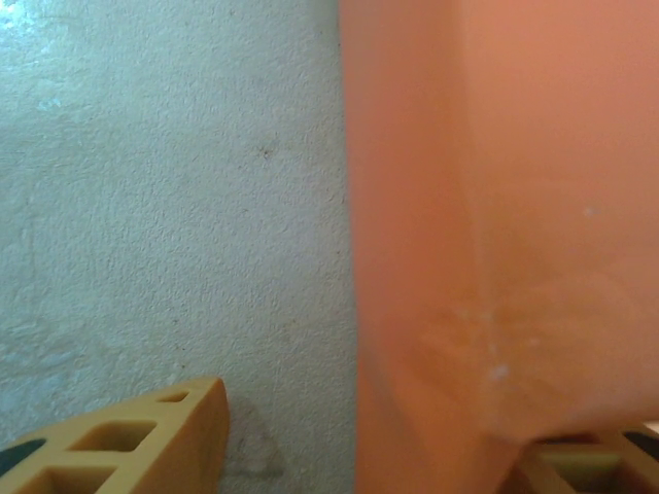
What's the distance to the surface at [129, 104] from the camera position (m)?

0.106 meters

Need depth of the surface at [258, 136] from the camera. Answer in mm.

108 millimeters

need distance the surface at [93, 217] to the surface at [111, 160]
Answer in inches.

0.6 inches

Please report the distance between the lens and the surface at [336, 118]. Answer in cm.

11.1 centimeters

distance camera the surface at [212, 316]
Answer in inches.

3.9 inches

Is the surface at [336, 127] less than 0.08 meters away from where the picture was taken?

no

